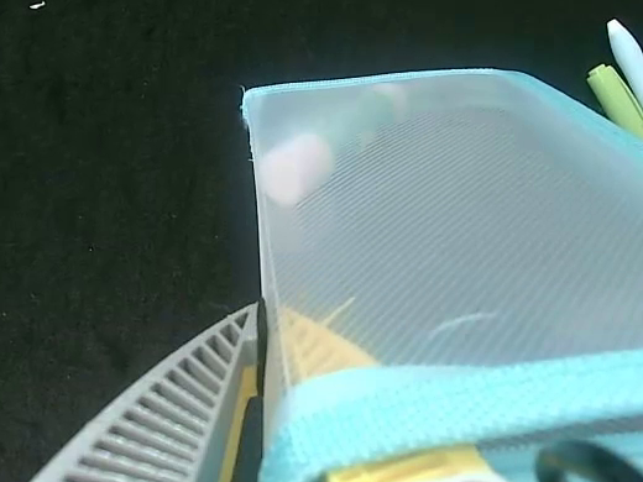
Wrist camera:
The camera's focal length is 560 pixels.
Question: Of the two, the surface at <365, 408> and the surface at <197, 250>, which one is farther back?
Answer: surface at <197, 250>

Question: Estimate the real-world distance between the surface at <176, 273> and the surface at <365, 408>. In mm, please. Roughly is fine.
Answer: 195

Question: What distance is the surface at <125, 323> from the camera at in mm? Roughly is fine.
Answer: 271

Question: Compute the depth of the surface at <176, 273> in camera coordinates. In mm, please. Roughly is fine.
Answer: 271

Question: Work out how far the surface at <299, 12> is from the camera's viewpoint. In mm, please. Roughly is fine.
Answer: 268

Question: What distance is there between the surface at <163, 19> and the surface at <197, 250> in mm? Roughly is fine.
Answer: 111

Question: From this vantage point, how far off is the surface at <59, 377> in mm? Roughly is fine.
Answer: 272

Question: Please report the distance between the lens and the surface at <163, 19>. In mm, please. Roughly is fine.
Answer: 269

